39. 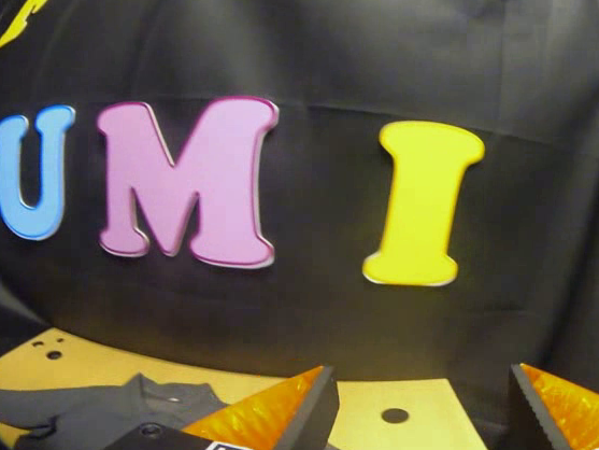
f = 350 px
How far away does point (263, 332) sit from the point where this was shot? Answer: Approximately 25 in.
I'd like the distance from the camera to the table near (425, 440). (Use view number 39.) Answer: Approximately 17 in.
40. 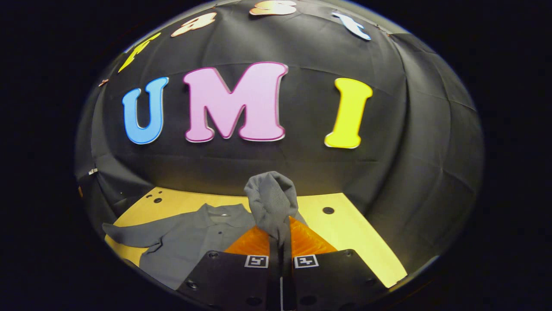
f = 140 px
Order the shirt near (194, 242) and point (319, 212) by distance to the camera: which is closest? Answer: The shirt near (194, 242).
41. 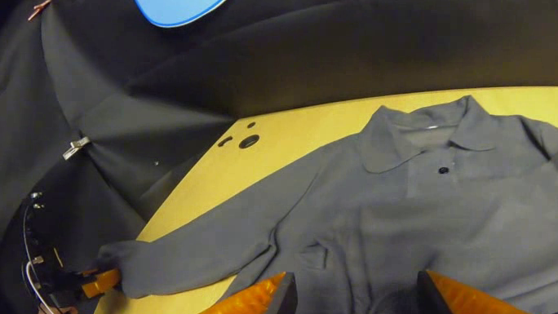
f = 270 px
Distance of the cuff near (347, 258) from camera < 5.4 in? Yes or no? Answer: No.
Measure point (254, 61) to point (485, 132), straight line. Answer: Approximately 18 in.
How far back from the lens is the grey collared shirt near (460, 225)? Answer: Approximately 8 in.
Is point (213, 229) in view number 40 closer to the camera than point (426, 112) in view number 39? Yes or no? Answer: Yes.
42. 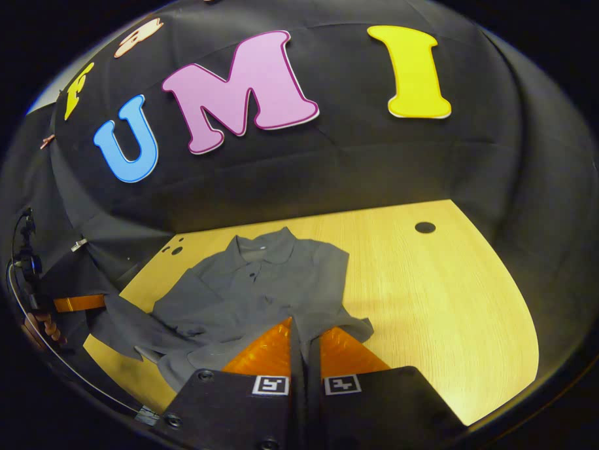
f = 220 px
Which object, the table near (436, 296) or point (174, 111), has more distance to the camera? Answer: Point (174, 111).
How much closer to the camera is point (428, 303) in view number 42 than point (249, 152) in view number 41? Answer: 12 in.
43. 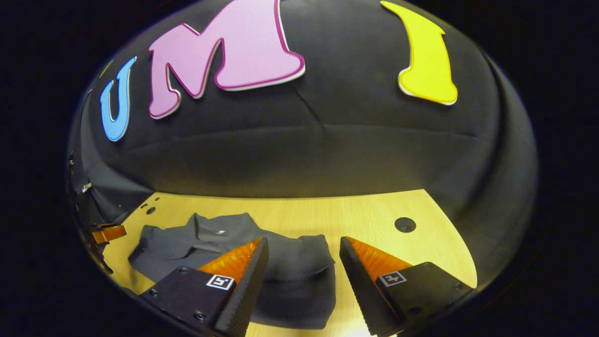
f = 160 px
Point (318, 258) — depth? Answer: Approximately 9 in.
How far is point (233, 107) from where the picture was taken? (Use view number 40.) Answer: Approximately 16 in.
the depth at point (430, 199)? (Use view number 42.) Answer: Approximately 21 in.
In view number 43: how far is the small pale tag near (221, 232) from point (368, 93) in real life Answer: Approximately 17 in.
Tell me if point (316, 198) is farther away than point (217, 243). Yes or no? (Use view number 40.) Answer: Yes.
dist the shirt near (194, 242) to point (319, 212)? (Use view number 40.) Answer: Approximately 19 in.
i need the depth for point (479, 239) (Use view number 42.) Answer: Approximately 13 in.
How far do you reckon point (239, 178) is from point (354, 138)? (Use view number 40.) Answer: Approximately 20 in.
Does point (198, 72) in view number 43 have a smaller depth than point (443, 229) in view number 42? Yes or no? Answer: Yes.
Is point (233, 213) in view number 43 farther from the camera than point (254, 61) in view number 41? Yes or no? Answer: No.
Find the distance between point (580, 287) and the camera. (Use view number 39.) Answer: Approximately 19 in.
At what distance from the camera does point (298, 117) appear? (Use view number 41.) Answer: Approximately 24 in.
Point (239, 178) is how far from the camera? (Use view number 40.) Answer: Approximately 22 in.
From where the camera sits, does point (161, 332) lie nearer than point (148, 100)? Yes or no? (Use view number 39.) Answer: No.
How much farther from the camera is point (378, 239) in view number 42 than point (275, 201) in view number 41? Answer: 3 in.
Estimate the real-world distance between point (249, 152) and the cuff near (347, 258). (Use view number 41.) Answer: Approximately 15 in.
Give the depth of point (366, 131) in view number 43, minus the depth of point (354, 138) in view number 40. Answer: -9 in.
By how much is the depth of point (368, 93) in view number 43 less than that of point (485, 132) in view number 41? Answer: 3 in.
